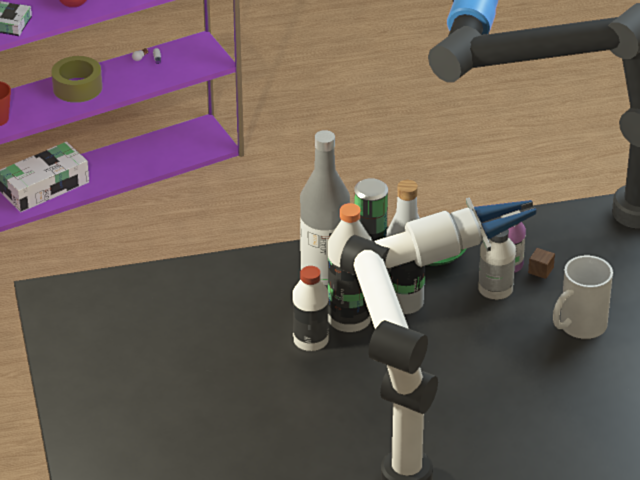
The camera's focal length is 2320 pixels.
Is point (550, 121) nearer the camera than the bottle at (342, 282), or is it the reverse?
1: point (550, 121)
2: the bottle at (342, 282)

2: the bottle at (342, 282)

How far away does the block at (541, 263) sit from the point where this was shot?
1: 15.80 metres
2: 32.84 metres
3: 7.60 metres
4: 3.66 metres

4: 3.66 metres

What is the distance between the camera and the mug at (584, 297)?
1: 3.51 metres
2: 23.07 metres
3: 6.58 metres
4: 12.32 metres

1: 3.51 metres

